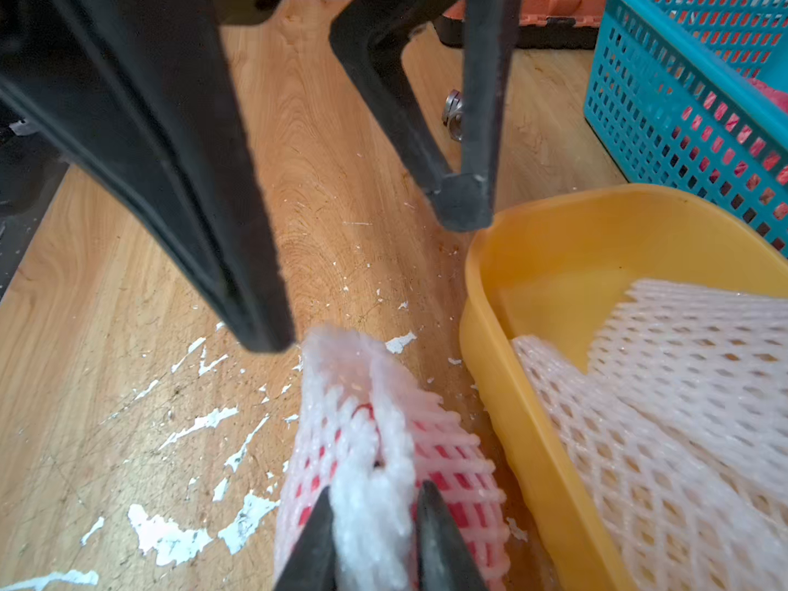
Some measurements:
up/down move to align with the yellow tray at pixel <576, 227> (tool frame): Up 2 centimetres
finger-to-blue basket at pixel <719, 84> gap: 27 centimetres
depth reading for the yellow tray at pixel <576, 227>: 21 centimetres
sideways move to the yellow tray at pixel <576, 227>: Right 11 centimetres
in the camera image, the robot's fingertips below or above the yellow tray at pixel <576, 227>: Below
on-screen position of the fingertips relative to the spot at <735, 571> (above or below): Above
